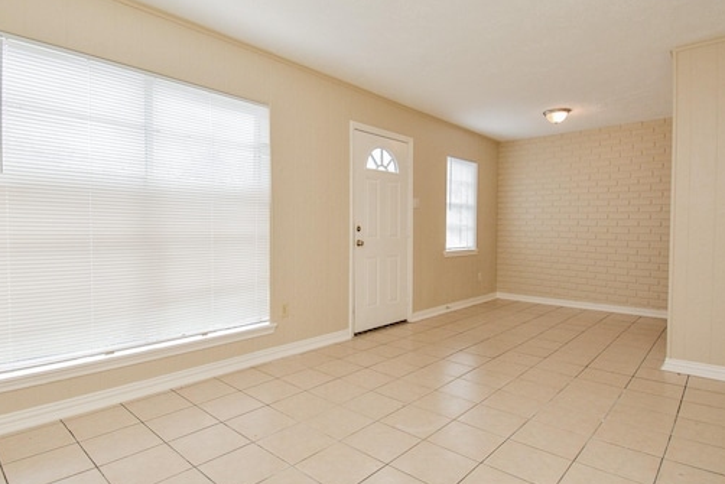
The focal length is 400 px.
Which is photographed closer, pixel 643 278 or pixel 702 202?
pixel 702 202

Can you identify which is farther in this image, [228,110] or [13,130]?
[228,110]

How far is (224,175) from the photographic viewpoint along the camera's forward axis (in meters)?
3.19

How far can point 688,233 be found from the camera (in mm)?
3375

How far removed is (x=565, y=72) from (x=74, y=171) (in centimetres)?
408

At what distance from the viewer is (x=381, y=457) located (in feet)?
6.76

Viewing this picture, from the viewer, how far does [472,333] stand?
4.58 meters

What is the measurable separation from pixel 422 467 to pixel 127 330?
6.80 feet

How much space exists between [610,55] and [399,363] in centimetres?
315

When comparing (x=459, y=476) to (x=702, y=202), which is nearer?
(x=459, y=476)

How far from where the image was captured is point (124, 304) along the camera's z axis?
2671 millimetres

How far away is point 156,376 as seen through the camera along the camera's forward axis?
2808mm

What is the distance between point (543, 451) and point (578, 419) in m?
0.53

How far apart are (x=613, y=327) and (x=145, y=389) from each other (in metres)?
5.02

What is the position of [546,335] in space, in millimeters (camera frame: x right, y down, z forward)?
(2013, 1032, 4483)

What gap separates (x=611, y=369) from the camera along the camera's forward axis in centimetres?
343

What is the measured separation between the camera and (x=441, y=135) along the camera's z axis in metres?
5.57

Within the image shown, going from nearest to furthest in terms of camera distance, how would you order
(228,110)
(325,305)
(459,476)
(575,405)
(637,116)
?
(459,476) → (575,405) → (228,110) → (325,305) → (637,116)

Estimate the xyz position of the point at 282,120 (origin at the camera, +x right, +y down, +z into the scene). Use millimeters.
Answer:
(-713, -1070, 3575)

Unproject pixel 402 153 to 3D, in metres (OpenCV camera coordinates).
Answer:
(0.47, -1.06, 4.91)

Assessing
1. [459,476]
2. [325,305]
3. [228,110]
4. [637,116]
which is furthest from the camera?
[637,116]

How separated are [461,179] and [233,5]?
422cm

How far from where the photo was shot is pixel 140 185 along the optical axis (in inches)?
107
